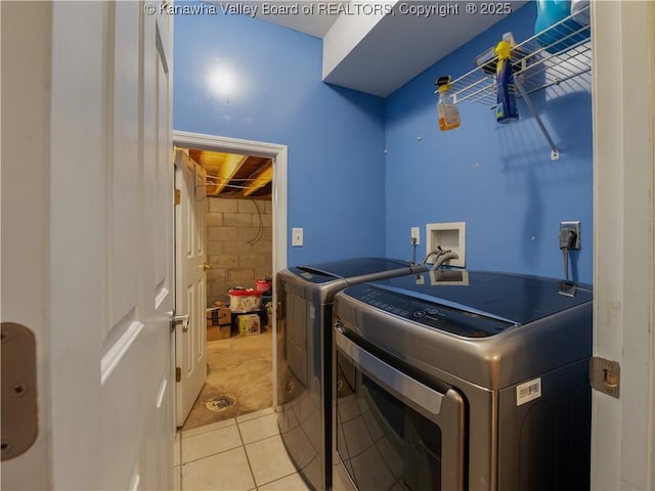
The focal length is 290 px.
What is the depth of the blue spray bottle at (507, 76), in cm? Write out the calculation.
Opposite edges: (505, 40), (507, 123)
Physical size: about 32.5 cm
Size in the image = sqrt((507 - 505)^2 + (123 - 40)^2) = 83 px
Distance = focal length * physical size / size in the image = 290 * 32.5 / 83 = 113.6 cm
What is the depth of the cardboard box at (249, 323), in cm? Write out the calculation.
Opposite edges: (237, 325), (260, 325)
Physical size: about 29.8 cm
Size in the image = 260 - 237 = 23 px
Distance = focal length * physical size / size in the image = 290 * 29.8 / 23 = 375.7 cm
